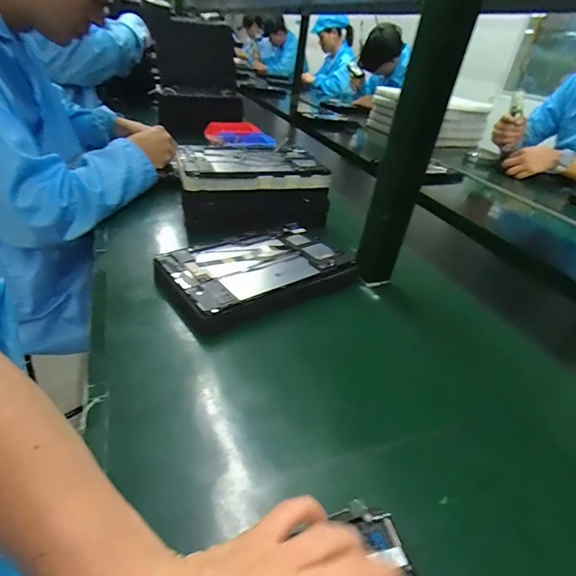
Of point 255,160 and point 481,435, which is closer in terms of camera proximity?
point 481,435

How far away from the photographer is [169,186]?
2.500 feet

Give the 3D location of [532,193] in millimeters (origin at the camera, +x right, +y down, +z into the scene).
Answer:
(786, -303, 1203)

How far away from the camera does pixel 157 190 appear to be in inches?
29.31

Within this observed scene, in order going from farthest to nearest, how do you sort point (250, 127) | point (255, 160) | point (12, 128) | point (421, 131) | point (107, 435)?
point (250, 127) → point (255, 160) → point (12, 128) → point (421, 131) → point (107, 435)

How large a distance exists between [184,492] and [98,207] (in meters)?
0.502

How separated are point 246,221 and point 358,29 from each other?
2211 millimetres

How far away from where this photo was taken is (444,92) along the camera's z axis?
1.334 ft

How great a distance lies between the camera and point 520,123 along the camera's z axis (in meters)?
1.182

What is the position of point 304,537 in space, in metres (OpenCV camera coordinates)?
(0.007, 0.113, 0.170)

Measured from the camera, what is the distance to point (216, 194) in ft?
1.949

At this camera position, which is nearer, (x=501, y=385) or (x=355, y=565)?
(x=355, y=565)

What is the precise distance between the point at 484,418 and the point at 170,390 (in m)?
0.464

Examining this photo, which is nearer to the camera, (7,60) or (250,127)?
(7,60)

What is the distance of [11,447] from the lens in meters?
0.150

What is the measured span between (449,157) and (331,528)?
175.9cm

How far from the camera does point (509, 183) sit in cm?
121.9

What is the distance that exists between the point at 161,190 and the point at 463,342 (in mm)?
629

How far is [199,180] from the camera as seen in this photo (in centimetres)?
58.1

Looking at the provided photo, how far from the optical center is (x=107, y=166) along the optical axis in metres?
0.651

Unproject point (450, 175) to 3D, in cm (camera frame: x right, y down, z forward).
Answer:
(50.2, -34.7, 115.5)

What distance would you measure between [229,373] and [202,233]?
319mm

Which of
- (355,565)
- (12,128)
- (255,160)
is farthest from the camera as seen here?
(255,160)
